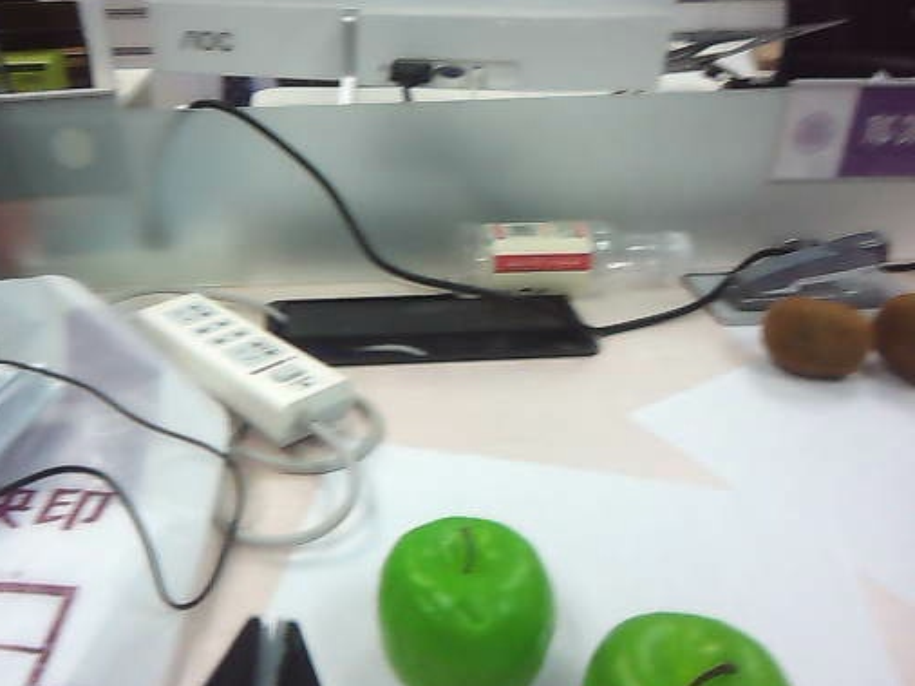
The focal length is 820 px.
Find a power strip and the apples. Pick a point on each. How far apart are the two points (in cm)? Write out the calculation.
Power strip: at (243, 364), depth ≈ 55.4 cm
Apples: at (465, 614), depth ≈ 33.4 cm
Difference in the image plane ≈ 14.7 cm
Depth difference = 55.4 − 33.4 = 22.0 cm
Total distance = √(difference in the image plane² + depth difference²) = √(14.7² + 22.0²) = 26.5 cm
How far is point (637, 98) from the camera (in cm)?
69.6
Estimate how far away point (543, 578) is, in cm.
35.5
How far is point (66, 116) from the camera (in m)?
0.676
